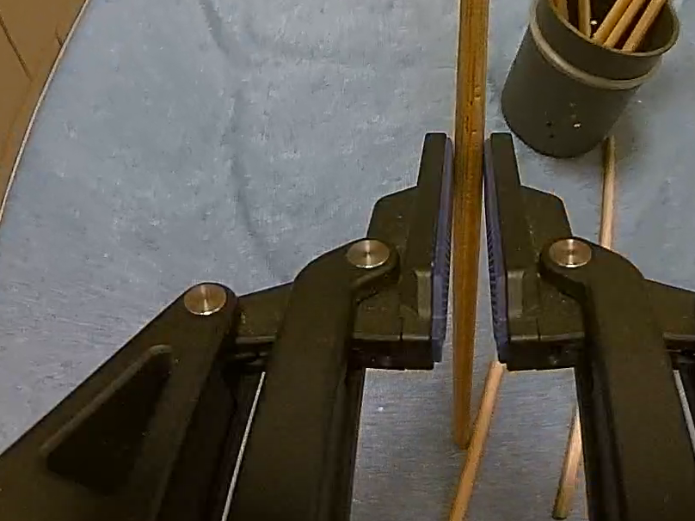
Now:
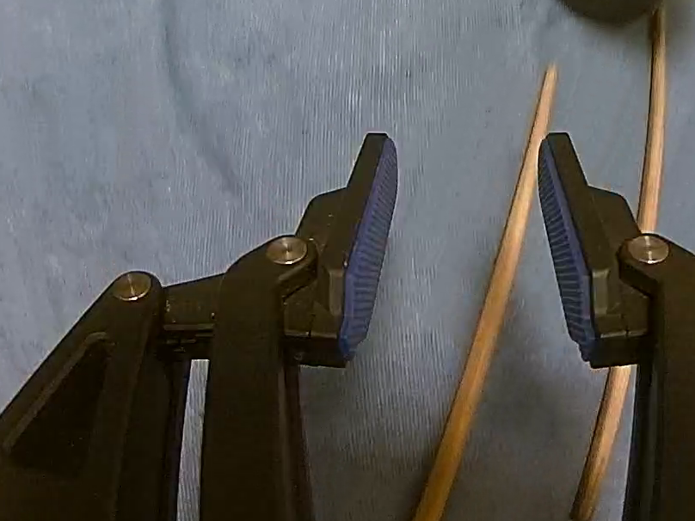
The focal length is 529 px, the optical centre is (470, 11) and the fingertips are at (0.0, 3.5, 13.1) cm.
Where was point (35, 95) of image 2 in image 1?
[147, 240]
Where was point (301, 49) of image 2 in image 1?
[339, 201]
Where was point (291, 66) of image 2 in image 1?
[333, 214]
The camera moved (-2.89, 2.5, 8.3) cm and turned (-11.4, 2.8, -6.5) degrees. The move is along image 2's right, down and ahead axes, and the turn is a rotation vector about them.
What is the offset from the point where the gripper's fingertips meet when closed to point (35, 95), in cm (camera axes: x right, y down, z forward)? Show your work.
Match in image 1: (147, 240)
Lens distortion: too large to triangulate
Depth ~ 14.3 cm
Right of the camera ~ -15.9 cm
Down from the camera ~ 3.1 cm
Offset = (right, down, depth) - fingertips = (-15.9, 3.1, 14.3) - (0.0, 3.5, 13.1) = (-15.9, -0.4, 1.2) cm
Is that point where the fingertips would close? no
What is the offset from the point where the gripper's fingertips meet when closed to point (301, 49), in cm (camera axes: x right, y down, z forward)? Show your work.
Match in image 1: (339, 201)
Lens distortion: too large to triangulate
Depth ~ 19.3 cm
Right of the camera ~ -6.4 cm
Down from the camera ~ 1.4 cm
Offset = (right, down, depth) - fingertips = (-6.4, 1.4, 19.3) - (0.0, 3.5, 13.1) = (-6.4, -2.1, 6.2) cm
Is that point where the fingertips would close? no
